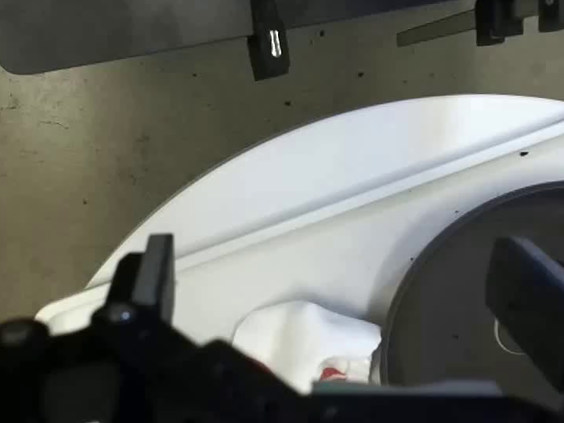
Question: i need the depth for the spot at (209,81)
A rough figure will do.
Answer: 1216 mm

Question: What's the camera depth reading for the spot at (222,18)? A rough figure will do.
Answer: 445 mm

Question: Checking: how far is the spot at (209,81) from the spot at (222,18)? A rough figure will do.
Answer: 788 mm

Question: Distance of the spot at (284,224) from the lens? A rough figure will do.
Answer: 537 mm

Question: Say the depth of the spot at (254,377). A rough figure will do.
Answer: 92 mm

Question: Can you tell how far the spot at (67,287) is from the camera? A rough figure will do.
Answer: 1304 mm

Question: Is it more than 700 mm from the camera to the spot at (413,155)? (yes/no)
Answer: no

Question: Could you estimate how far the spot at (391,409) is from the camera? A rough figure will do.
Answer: 96 mm

